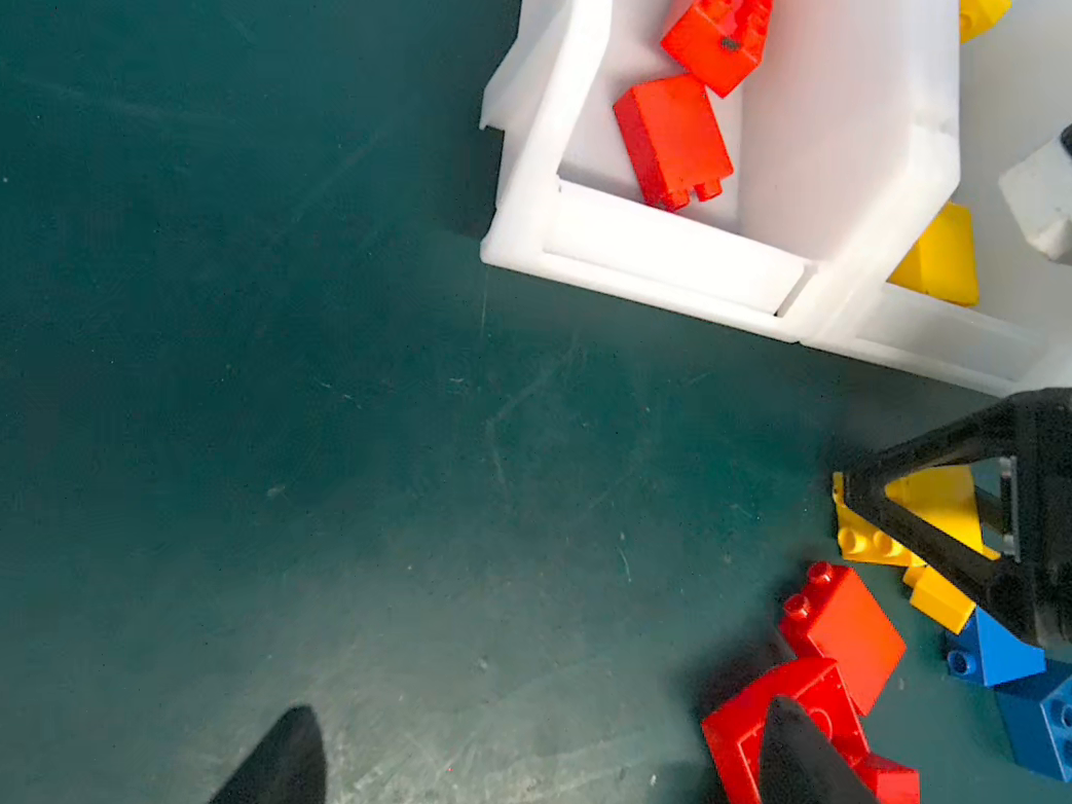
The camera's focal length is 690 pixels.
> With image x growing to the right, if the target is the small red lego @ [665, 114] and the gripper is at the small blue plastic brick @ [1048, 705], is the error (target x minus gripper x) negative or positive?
negative
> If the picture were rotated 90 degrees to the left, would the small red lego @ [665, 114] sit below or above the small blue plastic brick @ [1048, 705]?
below
